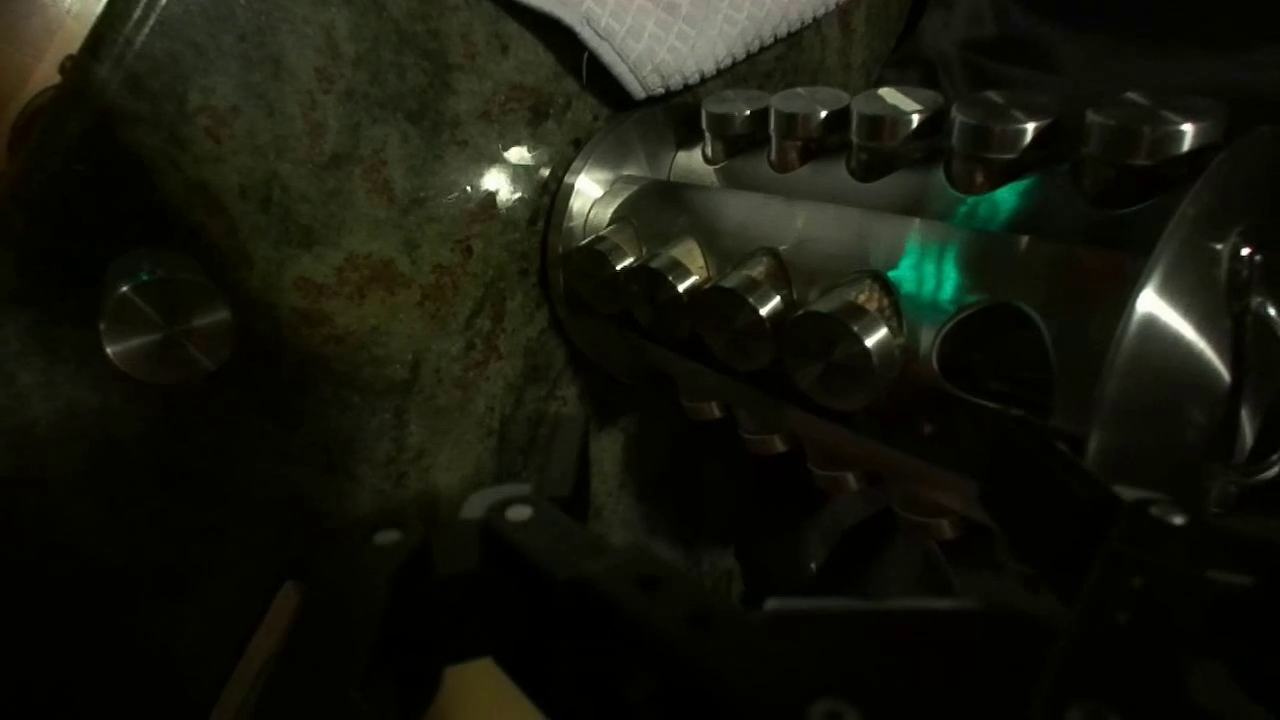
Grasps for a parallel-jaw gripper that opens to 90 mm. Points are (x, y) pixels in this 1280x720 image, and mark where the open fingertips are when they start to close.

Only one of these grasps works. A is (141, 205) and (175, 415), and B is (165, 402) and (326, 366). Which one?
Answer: A

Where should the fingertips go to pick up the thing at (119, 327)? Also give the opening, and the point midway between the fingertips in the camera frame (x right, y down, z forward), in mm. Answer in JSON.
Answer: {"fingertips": [[68, 330], [252, 300]], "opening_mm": 66, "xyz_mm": [-200, -20, 307]}

